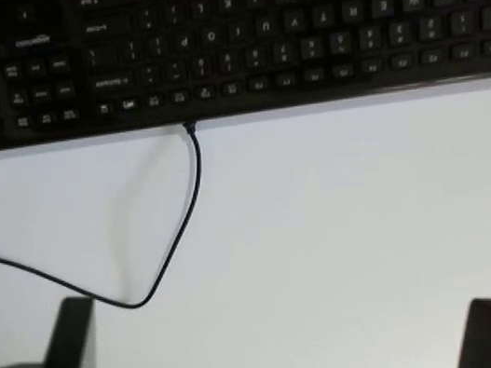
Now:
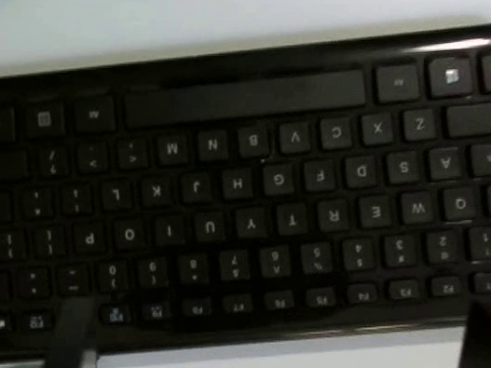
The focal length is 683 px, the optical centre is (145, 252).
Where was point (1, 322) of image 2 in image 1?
[131, 103]
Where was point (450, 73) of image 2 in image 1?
out of view
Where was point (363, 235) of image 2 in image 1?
[373, 23]
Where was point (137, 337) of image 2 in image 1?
[218, 106]
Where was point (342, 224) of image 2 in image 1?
[358, 17]
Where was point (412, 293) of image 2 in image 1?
[407, 63]
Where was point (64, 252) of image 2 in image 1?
[168, 52]
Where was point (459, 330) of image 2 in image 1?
[447, 86]
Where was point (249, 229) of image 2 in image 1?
[293, 26]
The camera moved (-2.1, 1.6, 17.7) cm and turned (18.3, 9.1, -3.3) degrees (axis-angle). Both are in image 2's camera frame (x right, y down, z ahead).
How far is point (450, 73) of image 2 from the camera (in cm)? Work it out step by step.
Same point in image 1: out of view, so can't triangulate
Estimated depth ≈ 31.0 cm
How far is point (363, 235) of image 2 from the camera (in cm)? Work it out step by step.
Same point in image 1: (373, 23)
Lens distortion: small
With the camera's turn undone = (373, 23) rotated by (-18.3, -9.1, 3.3) degrees = (254, 263)
Shift in x = 254 - 363 = -109 px
Pixels from centre = 254 - 145 = 109 px
Depth = (focal length * move right - pixels from centre * move ahead) / shift = (683 * (-2.1) - 109 * 17.7) / (-109) = (-1434.3 - 1929.3) / (-109) = -3363.6 / (-109) = 30.9 cm
